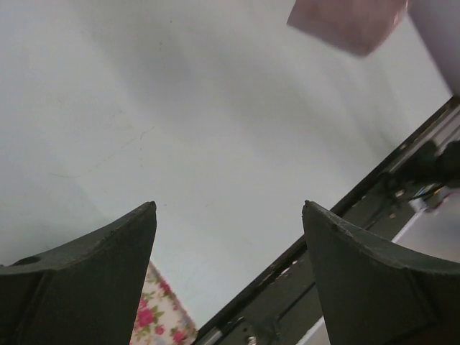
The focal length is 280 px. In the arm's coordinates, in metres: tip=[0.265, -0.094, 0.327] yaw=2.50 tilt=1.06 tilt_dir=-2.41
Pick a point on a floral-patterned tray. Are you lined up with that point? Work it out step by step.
Floral-patterned tray: pixel (163, 323)
Spot straight below the gripper: (165, 213)
Offset right in the image: about 0.002 m
Offset up in the image: about -0.166 m
Image right, in the arm's axes = (cos(yaw), sin(yaw)) = (cos(2.50), sin(2.50)) = (-0.801, 0.598)
Image up, in the arm's axes = (-sin(yaw), cos(yaw)) = (-0.598, -0.801)
Move = offset right * image right + offset up * image up = 0.002 * (-0.801, 0.598) + (-0.166) * (-0.598, -0.801) = (0.098, 0.134) m
Target = tip + move = (0.265, -0.094) + (0.098, 0.134) = (0.363, 0.040) m
Distance to move = sqrt(0.098^2 + 0.134^2) = 0.166 m
Lined up (within 0.02 m)? 0.166 >= 0.02, so no
